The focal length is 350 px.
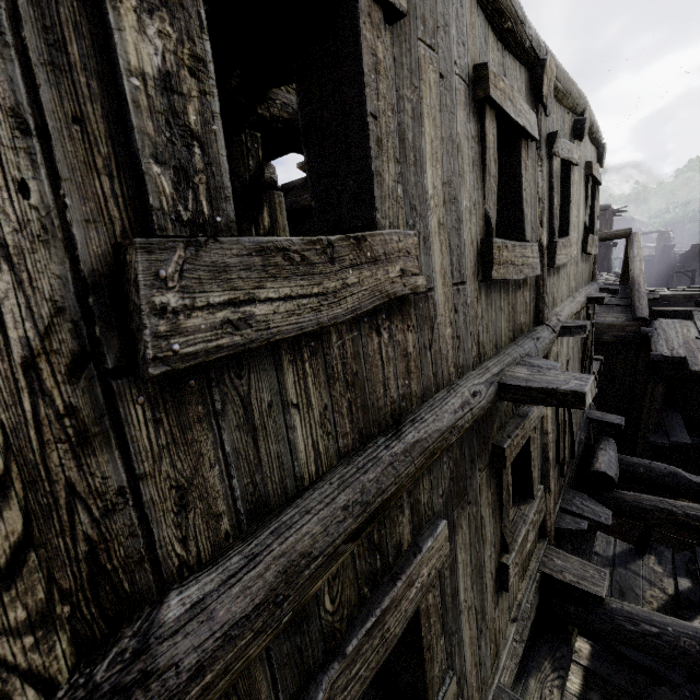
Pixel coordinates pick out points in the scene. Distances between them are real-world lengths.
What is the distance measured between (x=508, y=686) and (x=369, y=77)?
465cm

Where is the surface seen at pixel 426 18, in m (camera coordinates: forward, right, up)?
(1.83, 0.40, 1.73)

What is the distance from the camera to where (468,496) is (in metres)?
2.50

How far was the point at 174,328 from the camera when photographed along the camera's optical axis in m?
0.82

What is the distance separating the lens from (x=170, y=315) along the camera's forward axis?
81 centimetres

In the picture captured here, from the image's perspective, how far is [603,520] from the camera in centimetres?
473

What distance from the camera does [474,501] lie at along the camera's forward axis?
259 cm

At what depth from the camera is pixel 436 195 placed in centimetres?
201

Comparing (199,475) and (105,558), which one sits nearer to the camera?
(105,558)

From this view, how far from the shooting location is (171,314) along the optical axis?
0.81 meters

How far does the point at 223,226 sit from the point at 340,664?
5.34ft

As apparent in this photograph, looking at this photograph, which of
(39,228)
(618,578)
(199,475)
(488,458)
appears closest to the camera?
(39,228)

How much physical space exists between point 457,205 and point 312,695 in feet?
8.21

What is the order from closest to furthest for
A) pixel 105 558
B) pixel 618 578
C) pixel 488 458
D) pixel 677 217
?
pixel 105 558
pixel 488 458
pixel 618 578
pixel 677 217

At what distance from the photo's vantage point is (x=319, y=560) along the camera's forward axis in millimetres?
1110

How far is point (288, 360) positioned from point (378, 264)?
0.58 metres

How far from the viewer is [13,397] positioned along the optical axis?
0.67 metres

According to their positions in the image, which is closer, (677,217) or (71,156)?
(71,156)

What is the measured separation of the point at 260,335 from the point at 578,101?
577 centimetres

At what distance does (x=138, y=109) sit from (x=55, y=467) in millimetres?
794

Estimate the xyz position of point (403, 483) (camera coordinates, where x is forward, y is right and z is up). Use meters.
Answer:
(1.51, 0.23, -0.58)

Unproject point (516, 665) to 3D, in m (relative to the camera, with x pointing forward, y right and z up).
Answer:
(3.34, 1.59, -3.01)
